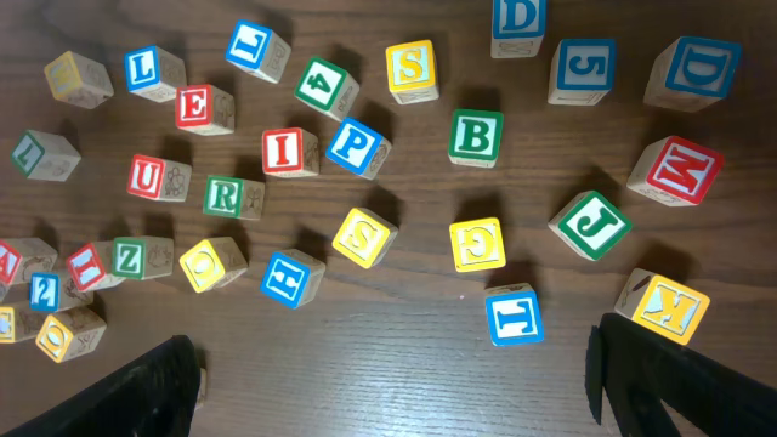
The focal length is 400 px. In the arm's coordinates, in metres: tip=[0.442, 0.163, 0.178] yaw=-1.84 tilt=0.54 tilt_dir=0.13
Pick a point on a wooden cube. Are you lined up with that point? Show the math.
Wooden cube: at (678, 165)
Where the gripper would land: (446, 285)
Offset right in the image ≈ 0.130 m
Offset up in the image ≈ 0.072 m
Image right, in the arm's axes = (cos(yaw), sin(yaw)) = (cos(-1.84), sin(-1.84)) = (-0.266, -0.964)
Image up, in the arm's axes = (-sin(yaw), cos(yaw)) = (0.964, -0.266)
Move = offset right × image right + offset up × image up = 0.130 × (-0.266, -0.964) + 0.072 × (0.964, -0.266) = (0.035, -0.144) m
Goal = tip + move = (0.442, 0.163) + (0.035, -0.144) = (0.477, 0.019) m
Distance to move = √(0.035² + (-0.144)²) = 0.148 m
Lined up (within 0.02 m)? 0.148 ≥ 0.02, so no
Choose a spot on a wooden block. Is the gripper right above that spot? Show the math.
Wooden block: at (77, 74)
Where the gripper would land: (446, 285)
Offset right in the image ≈ -0.287 m
Offset up in the image ≈ 0.161 m
Image right, in the arm's axes = (cos(yaw), sin(yaw)) = (cos(-1.84), sin(-1.84)) = (-0.266, -0.964)
Image up, in the arm's axes = (-sin(yaw), cos(yaw)) = (0.964, -0.266)
Move = offset right × image right + offset up × image up = -0.287 × (-0.266, -0.964) + 0.161 × (0.964, -0.266) = (0.232, 0.234) m
Goal = tip + move = (0.442, 0.163) + (0.232, 0.234) = (0.674, 0.397) m
Distance to move = √(0.232² + 0.234²) = 0.330 m
Lined up (within 0.02 m)? 0.330 ≥ 0.02, so no
